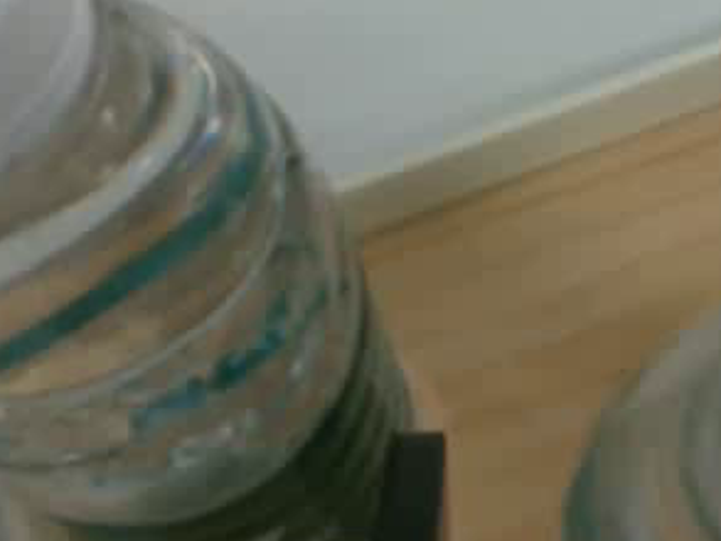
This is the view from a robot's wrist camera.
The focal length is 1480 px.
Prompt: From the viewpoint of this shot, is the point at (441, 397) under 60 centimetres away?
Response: yes

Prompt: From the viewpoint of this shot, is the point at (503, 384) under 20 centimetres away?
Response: no

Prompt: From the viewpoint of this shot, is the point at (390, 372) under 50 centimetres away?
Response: yes

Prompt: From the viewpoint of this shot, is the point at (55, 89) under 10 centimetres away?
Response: no

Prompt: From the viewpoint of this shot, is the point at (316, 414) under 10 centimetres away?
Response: no

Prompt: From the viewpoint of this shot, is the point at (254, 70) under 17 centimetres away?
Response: no

